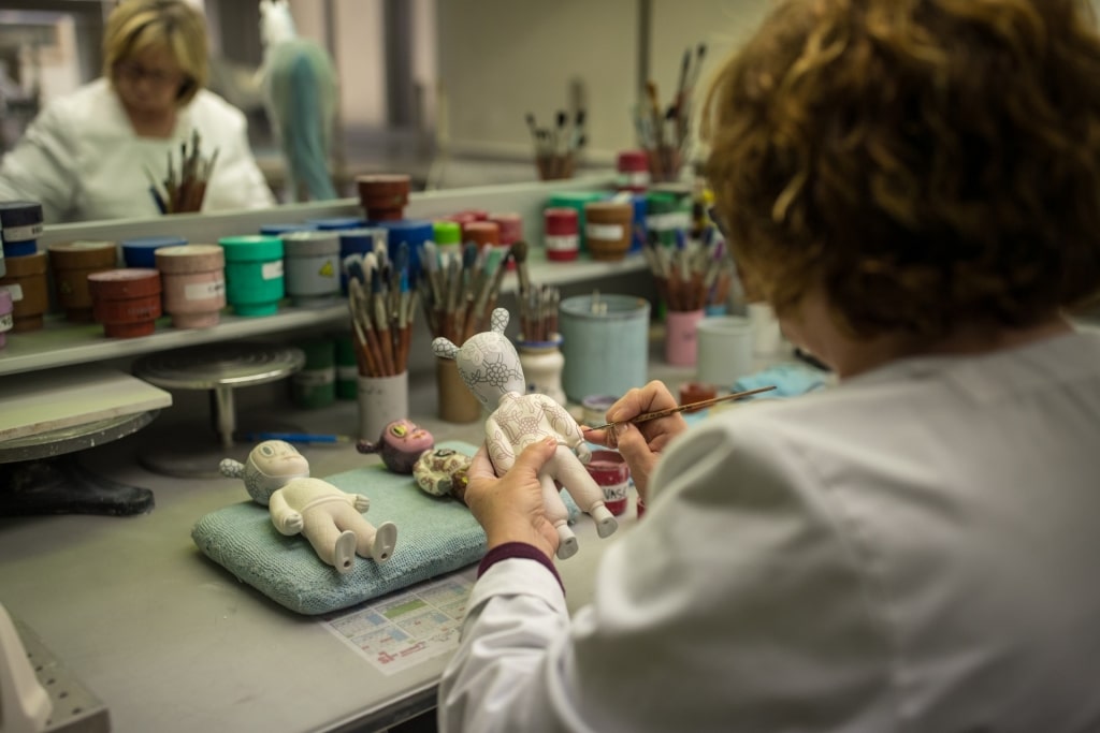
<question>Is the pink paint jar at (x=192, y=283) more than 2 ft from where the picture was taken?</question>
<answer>Yes</answer>
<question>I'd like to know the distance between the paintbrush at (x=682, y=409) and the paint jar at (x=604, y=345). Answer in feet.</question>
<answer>1.8 ft</answer>
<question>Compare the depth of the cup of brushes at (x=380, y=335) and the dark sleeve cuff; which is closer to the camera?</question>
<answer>The dark sleeve cuff</answer>
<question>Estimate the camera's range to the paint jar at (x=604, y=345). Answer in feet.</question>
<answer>6.1 ft</answer>
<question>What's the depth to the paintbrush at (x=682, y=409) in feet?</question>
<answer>4.3 ft</answer>
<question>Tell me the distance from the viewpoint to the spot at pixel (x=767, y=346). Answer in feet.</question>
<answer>7.0 ft</answer>
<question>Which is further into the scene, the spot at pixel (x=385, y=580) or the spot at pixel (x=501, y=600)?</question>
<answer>The spot at pixel (x=385, y=580)</answer>
